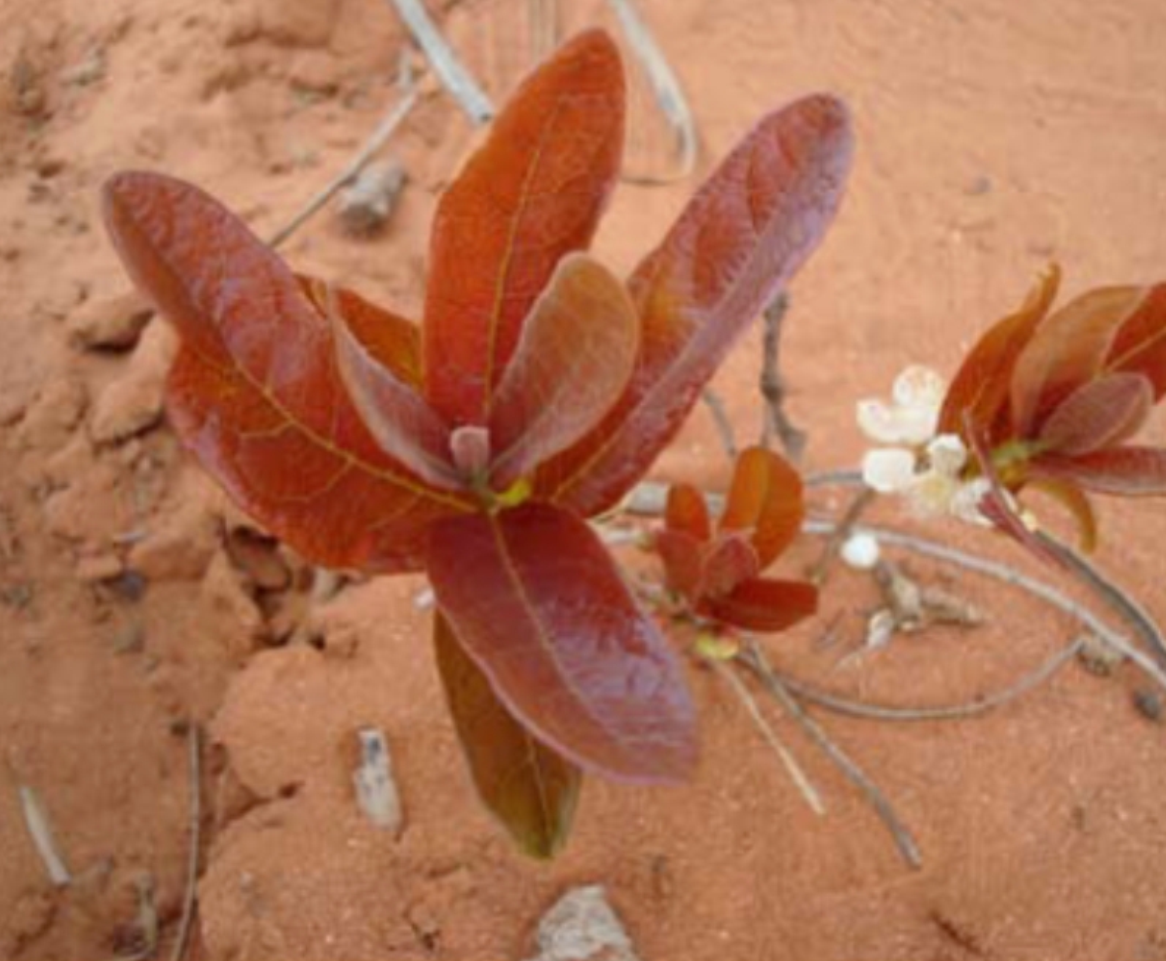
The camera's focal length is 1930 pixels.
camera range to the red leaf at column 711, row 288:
26.8 cm
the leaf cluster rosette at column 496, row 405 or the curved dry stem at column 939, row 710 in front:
the leaf cluster rosette
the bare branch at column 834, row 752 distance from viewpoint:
34.6 cm
